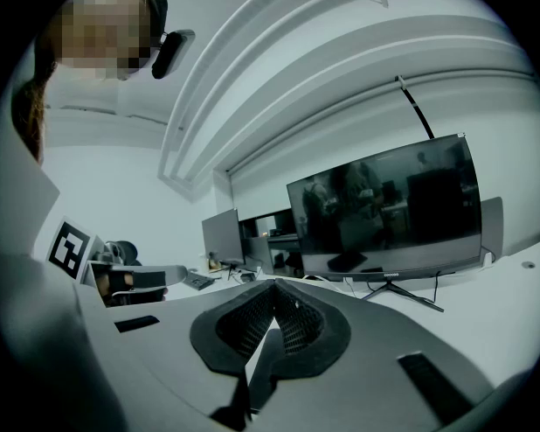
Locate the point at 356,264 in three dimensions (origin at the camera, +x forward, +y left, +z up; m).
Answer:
(0.357, -0.271, -0.154)

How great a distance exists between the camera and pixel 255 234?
1558mm

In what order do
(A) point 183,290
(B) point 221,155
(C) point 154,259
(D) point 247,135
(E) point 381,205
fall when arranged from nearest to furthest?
(E) point 381,205 → (A) point 183,290 → (D) point 247,135 → (B) point 221,155 → (C) point 154,259

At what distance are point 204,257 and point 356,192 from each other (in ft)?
3.885

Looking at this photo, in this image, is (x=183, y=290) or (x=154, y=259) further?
(x=154, y=259)

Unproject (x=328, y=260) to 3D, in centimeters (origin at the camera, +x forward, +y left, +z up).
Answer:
(41.8, -20.0, -15.2)

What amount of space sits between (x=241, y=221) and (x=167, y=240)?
109.4 centimetres

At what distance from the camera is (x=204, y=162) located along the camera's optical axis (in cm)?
146.1

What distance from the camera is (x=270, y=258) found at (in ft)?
2.500

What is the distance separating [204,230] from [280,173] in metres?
0.853

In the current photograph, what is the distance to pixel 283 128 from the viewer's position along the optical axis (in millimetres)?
894

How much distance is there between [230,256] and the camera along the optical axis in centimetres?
88.2

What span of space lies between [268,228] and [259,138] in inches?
33.57

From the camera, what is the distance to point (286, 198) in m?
1.010

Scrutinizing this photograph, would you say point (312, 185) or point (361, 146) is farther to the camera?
point (361, 146)

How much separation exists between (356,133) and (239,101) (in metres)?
0.874

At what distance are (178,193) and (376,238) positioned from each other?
220.2 cm

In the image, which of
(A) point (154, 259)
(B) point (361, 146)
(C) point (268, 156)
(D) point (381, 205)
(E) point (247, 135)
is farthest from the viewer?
(A) point (154, 259)

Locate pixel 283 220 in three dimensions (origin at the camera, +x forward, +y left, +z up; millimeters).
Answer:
(1189, -124, -44)

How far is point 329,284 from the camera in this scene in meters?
0.528

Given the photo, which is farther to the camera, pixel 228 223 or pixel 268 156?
pixel 268 156

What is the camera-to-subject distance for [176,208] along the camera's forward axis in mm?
1666

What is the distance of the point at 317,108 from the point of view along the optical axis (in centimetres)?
70.6
